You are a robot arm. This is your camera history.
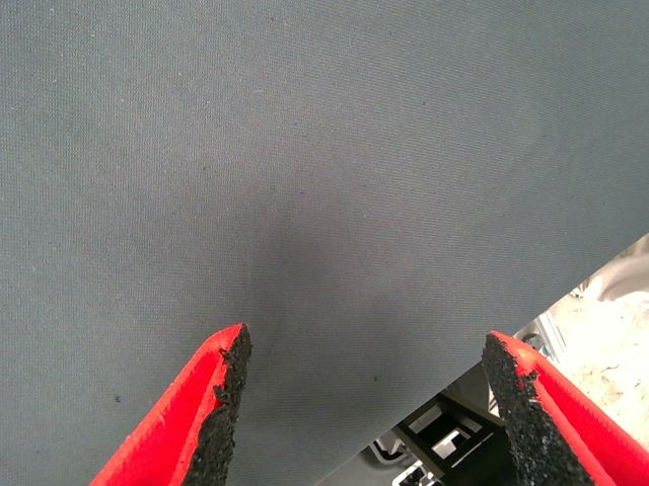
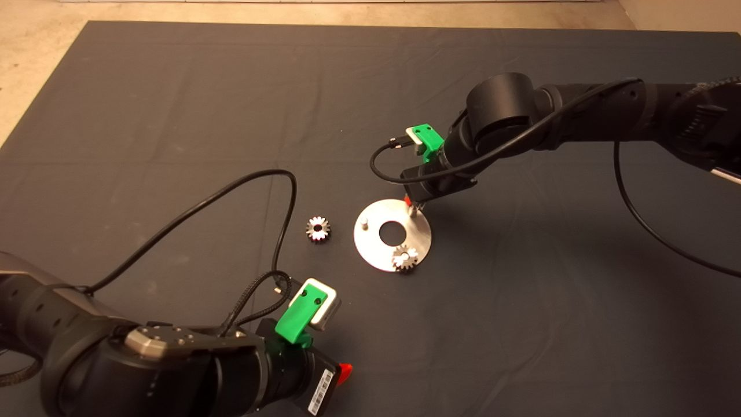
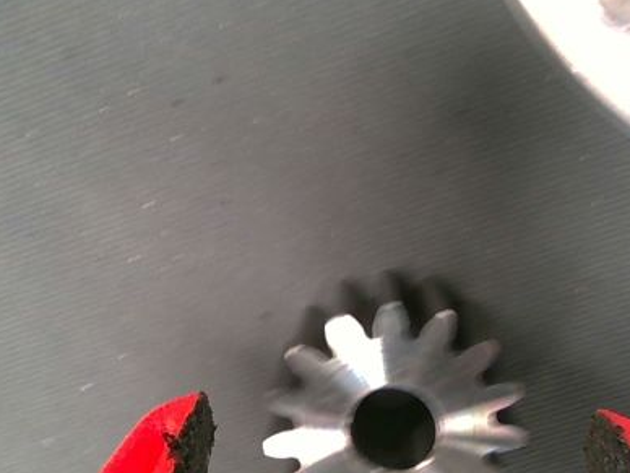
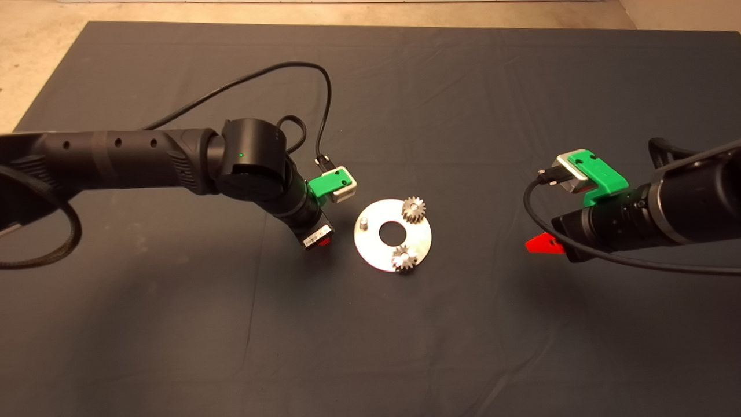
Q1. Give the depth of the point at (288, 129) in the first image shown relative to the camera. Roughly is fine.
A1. 16 cm

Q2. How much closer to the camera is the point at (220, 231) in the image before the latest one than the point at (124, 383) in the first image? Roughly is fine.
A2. 3 cm

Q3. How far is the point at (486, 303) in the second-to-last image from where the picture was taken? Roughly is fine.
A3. 12 cm

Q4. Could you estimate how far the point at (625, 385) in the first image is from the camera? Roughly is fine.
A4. 138 cm

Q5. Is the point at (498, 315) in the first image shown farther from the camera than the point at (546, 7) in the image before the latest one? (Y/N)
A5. Y

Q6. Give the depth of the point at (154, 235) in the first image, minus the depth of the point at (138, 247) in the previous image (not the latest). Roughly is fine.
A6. 2 cm

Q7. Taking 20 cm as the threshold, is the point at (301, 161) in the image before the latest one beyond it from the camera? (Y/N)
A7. N

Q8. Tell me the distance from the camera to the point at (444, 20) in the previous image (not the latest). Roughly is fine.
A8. 11 cm

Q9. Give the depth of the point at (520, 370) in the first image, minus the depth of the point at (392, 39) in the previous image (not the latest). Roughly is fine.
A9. -3 cm

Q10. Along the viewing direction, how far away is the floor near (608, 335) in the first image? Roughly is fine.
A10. 133 cm

